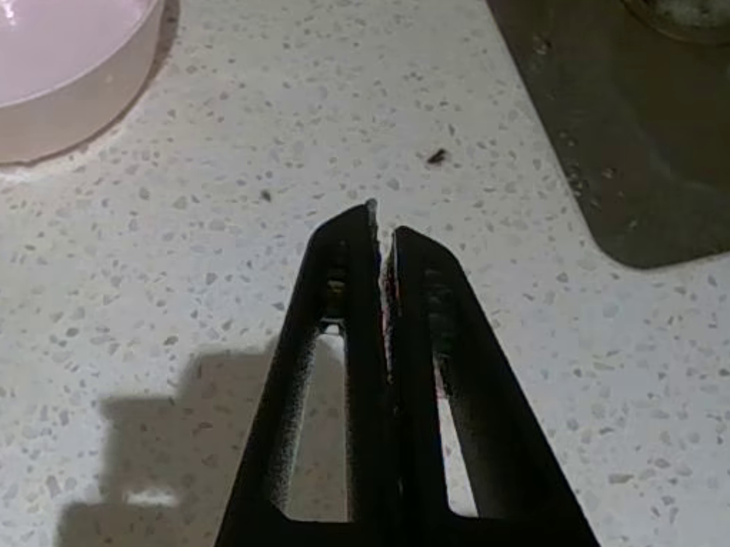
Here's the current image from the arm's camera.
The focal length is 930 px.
Is it the case that the spot at pixel column 613, row 163 lies farther from the camera than the spot at pixel column 147, row 186?
Yes
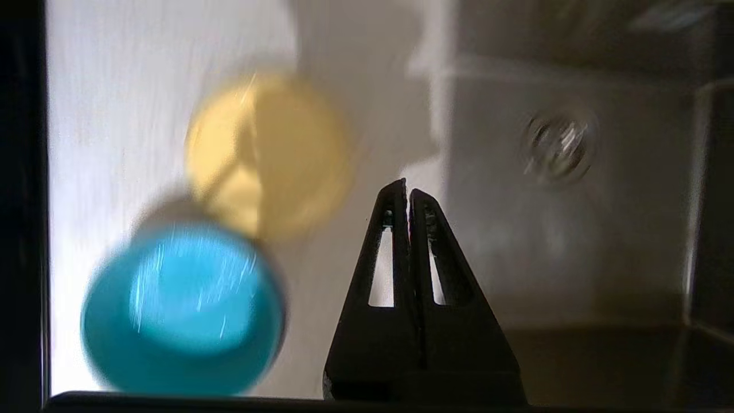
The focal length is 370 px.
Is it the case that the spot at pixel column 239, row 156 lies farther from the camera than the spot at pixel column 683, row 129?
No
